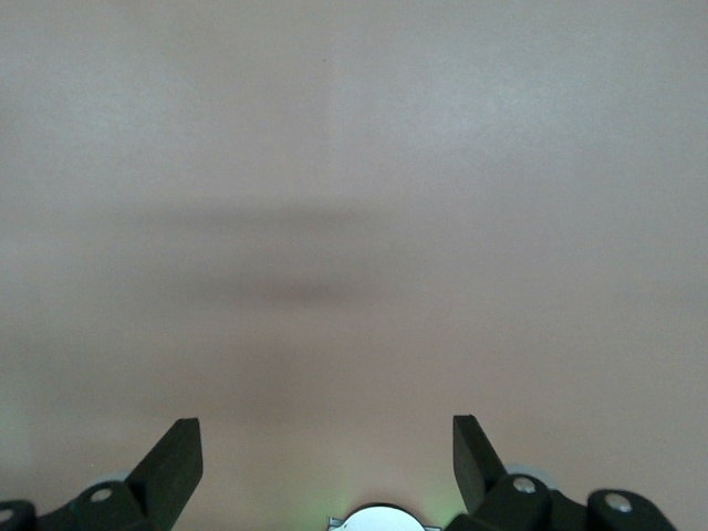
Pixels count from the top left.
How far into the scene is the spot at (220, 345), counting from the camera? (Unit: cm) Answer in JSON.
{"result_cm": 63.9}
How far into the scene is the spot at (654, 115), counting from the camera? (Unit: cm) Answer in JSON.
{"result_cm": 50.8}
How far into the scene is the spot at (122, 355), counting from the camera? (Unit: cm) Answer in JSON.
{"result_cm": 66.0}
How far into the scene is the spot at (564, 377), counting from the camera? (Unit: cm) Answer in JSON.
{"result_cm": 59.9}
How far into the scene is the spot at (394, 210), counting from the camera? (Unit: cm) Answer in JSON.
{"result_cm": 56.6}
